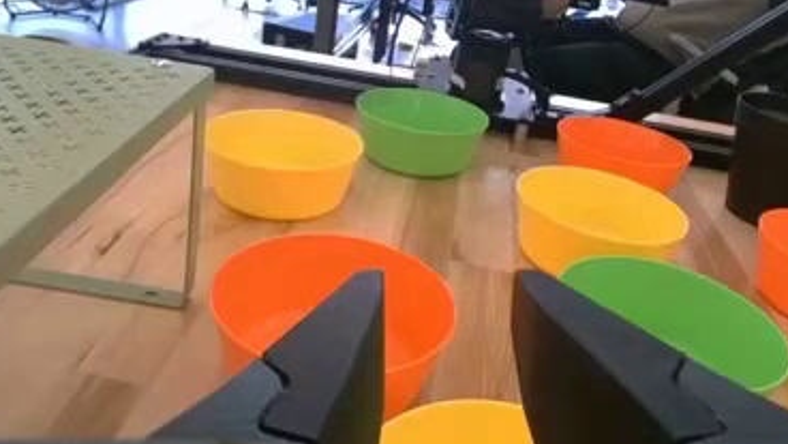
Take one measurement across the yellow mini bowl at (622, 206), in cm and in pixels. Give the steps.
Physical size ≈ 12.0 cm
Edge pixels: (518, 224), (682, 210)
Size in pixels = √((682 - 518)² + (224 - 210)²) = 165 px
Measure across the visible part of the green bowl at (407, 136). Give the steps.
Physical size ≈ 9.9 cm
Edge pixels: (363, 123), (477, 143)
Size in pixels = √((477 - 363)² + (143 - 123)²) = 116 px
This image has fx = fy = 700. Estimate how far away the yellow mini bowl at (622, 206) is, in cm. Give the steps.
Depth = focal length × physical size / size in pixels = 700 × 12.0 / 165 = 50.9 cm
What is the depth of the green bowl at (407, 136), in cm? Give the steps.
Depth = focal length × physical size / size in pixels = 700 × 9.9 / 116 = 59.7 cm
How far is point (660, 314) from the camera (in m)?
0.413
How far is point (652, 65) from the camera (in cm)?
247.6
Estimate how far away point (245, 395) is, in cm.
6.6
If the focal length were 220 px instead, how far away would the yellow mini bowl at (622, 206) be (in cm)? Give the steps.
Depth = focal length × physical size / size in pixels = 220 × 12.0 / 165 = 16.0 cm
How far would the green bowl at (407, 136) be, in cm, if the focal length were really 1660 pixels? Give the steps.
Depth = focal length × physical size / size in pixels = 1660 × 9.9 / 116 = 141.7 cm
